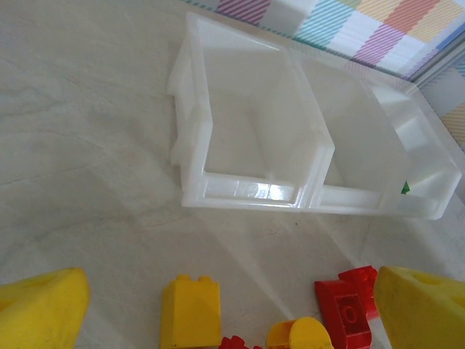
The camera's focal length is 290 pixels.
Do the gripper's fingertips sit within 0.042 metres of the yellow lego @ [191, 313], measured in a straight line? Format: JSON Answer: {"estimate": false}
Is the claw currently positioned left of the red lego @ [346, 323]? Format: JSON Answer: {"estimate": true}
